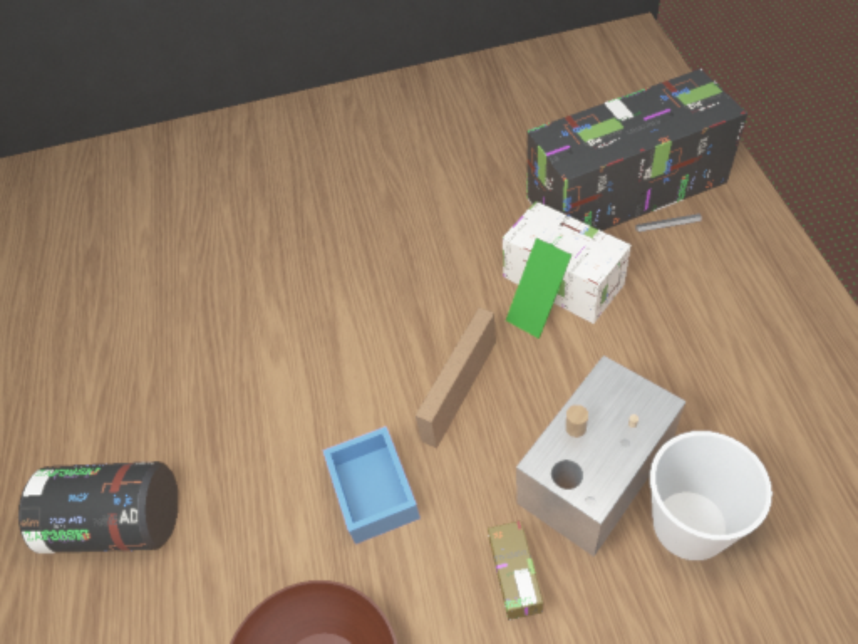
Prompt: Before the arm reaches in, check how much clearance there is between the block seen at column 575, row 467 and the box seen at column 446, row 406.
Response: 8.9 centimetres

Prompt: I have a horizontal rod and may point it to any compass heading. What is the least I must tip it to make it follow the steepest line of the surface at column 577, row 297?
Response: 90 deg

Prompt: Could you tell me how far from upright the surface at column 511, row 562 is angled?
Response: 90 deg

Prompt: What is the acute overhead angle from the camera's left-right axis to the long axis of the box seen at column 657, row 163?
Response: 22 deg

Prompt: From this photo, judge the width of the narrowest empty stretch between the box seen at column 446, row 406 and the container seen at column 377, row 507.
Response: 2.6 centimetres

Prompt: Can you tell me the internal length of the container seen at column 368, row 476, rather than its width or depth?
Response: 6.9 centimetres

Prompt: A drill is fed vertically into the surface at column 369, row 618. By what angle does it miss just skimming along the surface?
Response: 37 deg

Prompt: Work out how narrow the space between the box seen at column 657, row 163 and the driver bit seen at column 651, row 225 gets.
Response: 1.1 centimetres

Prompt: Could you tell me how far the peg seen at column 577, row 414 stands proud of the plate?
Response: 2.3 centimetres

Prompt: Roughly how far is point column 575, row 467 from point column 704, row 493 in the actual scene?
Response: 12.5 centimetres

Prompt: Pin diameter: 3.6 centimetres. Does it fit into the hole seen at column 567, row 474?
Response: nope

